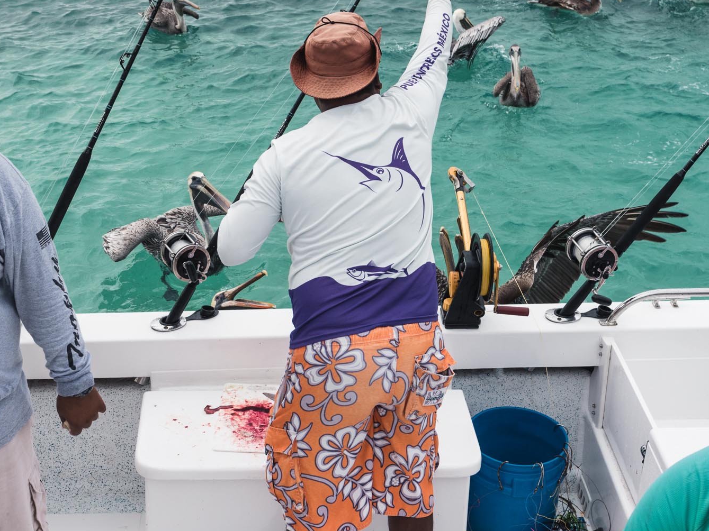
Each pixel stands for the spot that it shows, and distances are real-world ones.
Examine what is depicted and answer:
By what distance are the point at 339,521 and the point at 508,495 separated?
68 cm

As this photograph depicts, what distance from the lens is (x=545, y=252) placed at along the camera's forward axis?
14.9 feet

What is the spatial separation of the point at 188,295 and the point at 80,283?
4489 mm

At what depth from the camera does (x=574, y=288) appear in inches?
216

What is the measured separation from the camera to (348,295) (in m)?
2.19

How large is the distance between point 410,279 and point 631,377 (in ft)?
3.37

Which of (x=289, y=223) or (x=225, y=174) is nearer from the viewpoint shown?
(x=289, y=223)

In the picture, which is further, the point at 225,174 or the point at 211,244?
the point at 225,174

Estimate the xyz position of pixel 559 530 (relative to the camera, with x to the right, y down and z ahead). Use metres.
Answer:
(0.61, 0.79, 2.92)

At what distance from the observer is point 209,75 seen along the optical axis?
32.6 feet

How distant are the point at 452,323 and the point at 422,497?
2.37 ft

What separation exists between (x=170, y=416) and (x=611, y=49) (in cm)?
890

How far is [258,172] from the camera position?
86.5 inches

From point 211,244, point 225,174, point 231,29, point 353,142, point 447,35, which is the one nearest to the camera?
point 353,142

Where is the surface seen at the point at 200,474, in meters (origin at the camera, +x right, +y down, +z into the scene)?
(-0.42, 0.57, 2.62)

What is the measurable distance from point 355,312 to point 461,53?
7634 millimetres

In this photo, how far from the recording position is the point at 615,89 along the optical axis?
978 cm

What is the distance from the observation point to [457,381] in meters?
3.10

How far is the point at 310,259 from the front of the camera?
222cm

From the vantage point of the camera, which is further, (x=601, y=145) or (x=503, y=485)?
(x=601, y=145)

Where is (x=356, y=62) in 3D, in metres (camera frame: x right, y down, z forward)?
(0.00, -0.47, 2.21)

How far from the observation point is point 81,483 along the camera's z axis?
3061 mm

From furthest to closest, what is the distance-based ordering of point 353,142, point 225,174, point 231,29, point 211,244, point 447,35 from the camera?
1. point 231,29
2. point 225,174
3. point 211,244
4. point 447,35
5. point 353,142
